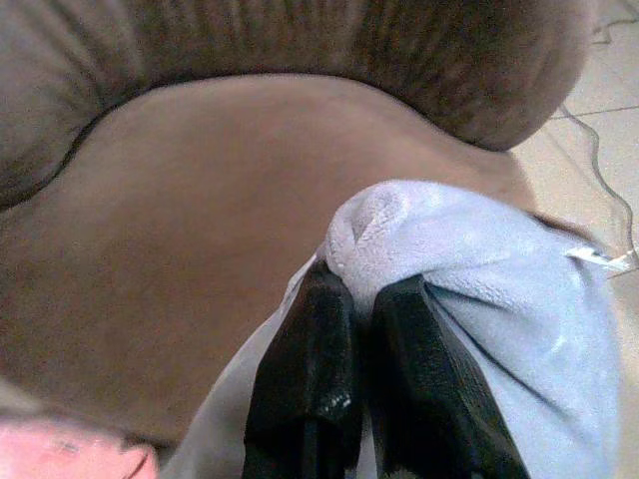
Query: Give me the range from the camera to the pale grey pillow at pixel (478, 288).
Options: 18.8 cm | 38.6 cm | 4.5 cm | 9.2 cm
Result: 9.2 cm
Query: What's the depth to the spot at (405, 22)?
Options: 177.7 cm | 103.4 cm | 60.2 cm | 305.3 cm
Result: 60.2 cm
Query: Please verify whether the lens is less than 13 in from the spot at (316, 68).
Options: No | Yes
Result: No
